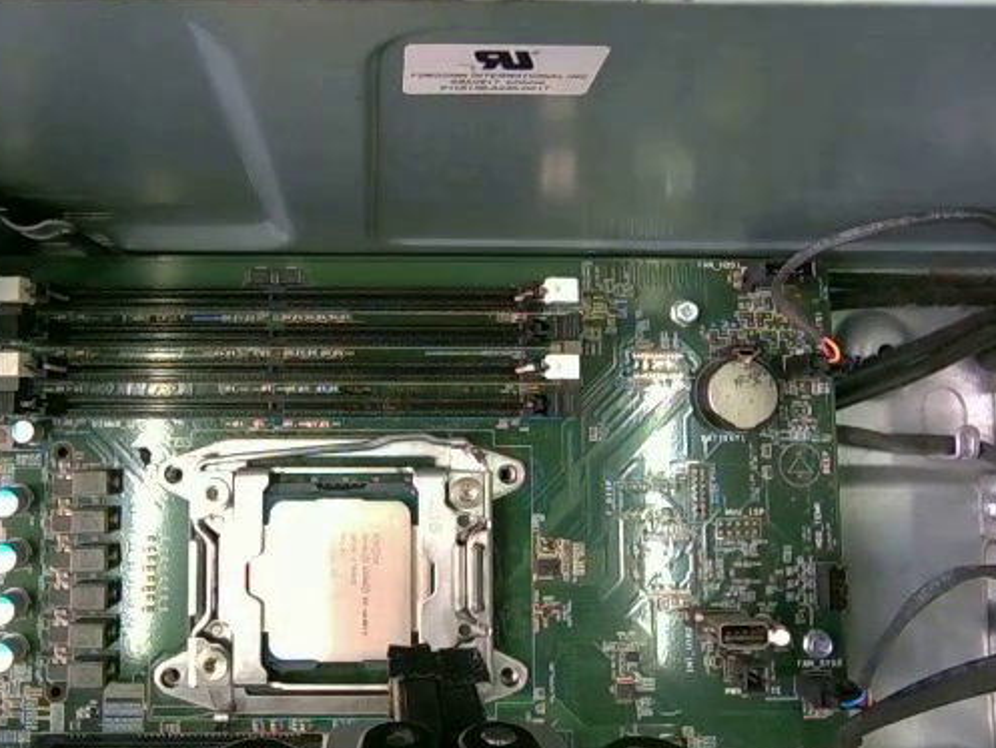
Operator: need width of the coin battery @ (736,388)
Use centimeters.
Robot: 2.3 centimeters.
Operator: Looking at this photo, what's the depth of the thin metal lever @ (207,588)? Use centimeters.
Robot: 21.6 centimeters.
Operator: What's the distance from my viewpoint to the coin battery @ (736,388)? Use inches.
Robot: 8.8 inches.
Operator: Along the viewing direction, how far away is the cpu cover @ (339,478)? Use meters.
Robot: 0.222 meters.
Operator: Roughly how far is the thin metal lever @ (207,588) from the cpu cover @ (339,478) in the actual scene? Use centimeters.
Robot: 4.7 centimeters.
